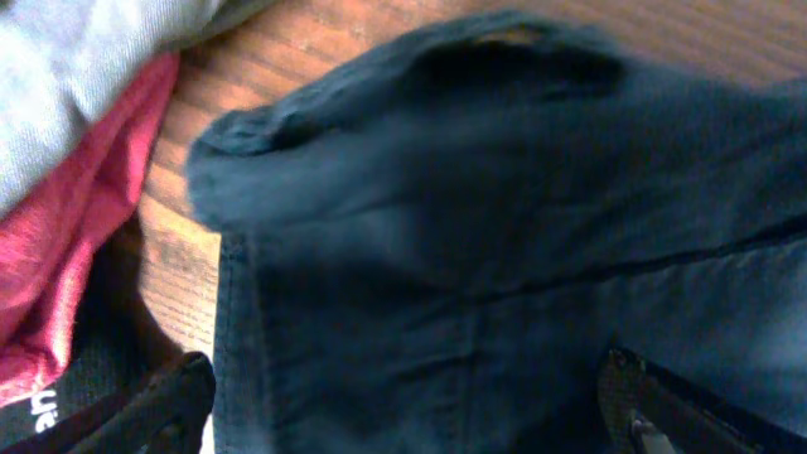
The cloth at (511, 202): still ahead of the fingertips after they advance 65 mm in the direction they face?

No

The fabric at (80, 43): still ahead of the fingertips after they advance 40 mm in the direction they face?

No

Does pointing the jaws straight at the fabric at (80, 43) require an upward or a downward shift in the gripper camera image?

Up

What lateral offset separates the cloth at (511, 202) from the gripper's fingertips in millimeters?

Right by 33 mm

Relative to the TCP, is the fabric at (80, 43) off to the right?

No

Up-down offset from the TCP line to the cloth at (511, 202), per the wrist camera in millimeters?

Up by 24 mm

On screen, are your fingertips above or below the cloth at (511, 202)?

Below

